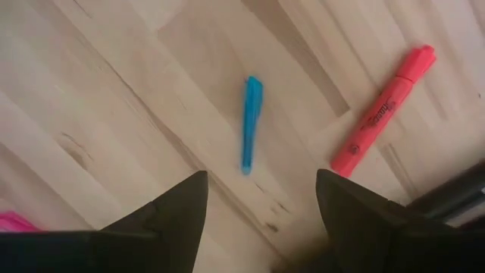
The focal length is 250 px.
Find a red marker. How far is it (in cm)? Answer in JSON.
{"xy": [383, 110], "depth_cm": 19.9}
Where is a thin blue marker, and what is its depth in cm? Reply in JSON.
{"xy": [251, 123], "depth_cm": 21.5}
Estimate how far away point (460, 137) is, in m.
0.22
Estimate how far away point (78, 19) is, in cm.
19.8
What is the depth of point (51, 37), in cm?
20.3
